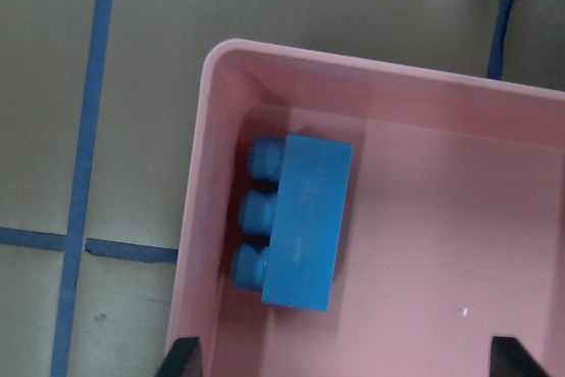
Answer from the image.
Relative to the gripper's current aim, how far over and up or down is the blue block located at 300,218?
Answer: Left: 2.0cm, then up: 2.1cm.
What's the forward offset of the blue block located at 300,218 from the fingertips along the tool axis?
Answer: 10.5cm.
